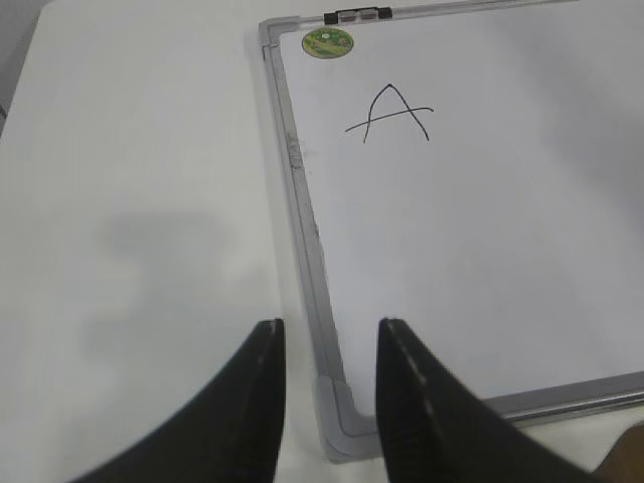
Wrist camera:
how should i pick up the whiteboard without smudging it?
grip it by the grey frame and keep off the writing surface.

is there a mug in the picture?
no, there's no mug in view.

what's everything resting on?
a plain white tabletop

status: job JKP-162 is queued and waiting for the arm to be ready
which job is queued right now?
the queued job is JKP-162.

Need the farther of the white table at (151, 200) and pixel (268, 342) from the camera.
The white table at (151, 200).

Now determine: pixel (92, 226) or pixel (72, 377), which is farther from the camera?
Pixel (92, 226).

